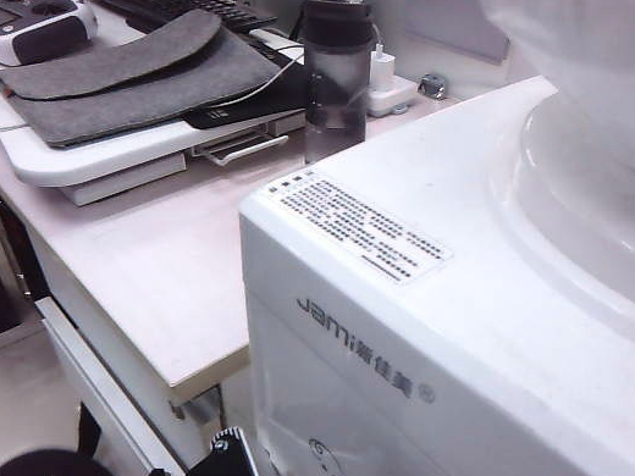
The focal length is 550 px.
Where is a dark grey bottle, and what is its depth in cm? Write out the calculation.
Position in the image: (336, 76)
Opposite edges: (308, 79), (368, 79)
Apparent size = 368 − 308 = 60 px
Physical size ≈ 6.3 cm
Depth = focal length × physical size / apparent size = 550 × 6.3 / 60 = 57.8 cm
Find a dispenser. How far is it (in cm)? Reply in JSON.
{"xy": [449, 314], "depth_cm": 17.2}
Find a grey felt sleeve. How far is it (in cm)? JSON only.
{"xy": [132, 70], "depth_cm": 67.7}
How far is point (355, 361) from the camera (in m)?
0.195
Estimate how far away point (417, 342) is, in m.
0.167
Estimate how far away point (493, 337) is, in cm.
16.4
